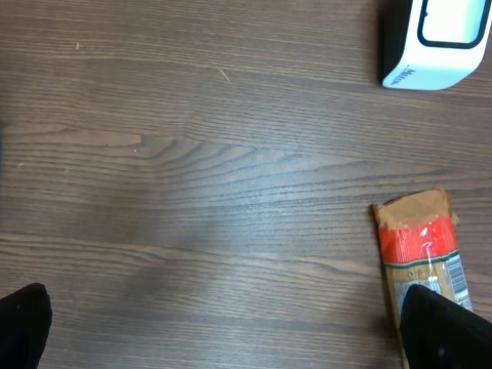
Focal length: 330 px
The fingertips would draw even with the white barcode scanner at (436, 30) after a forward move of 31.2 cm.
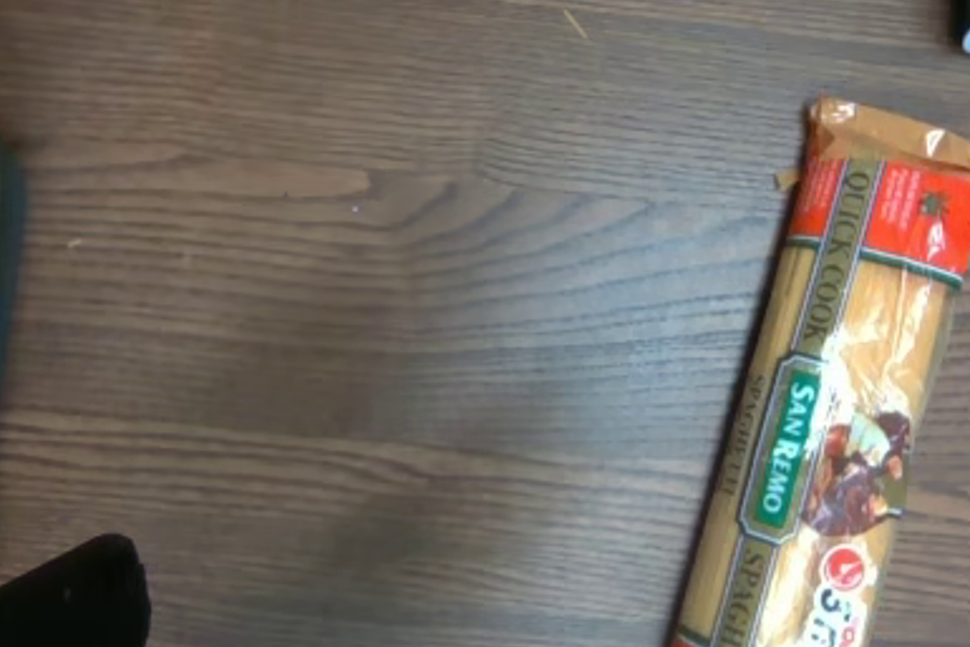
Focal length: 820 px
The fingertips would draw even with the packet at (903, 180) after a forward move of 27.4 cm.
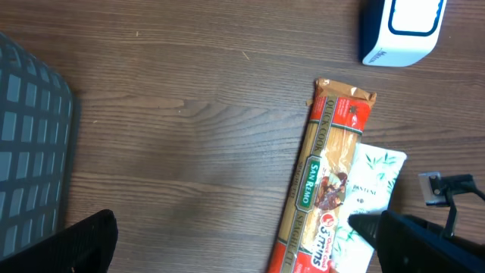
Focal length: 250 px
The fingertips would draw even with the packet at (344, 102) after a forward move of 27.4 cm.
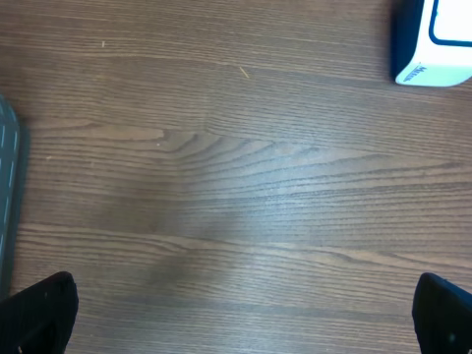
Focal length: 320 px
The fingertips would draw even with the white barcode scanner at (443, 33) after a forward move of 31.0 cm.
